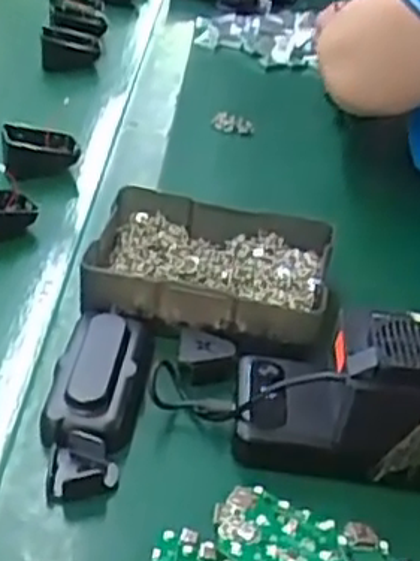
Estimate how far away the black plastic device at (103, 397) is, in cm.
51.1
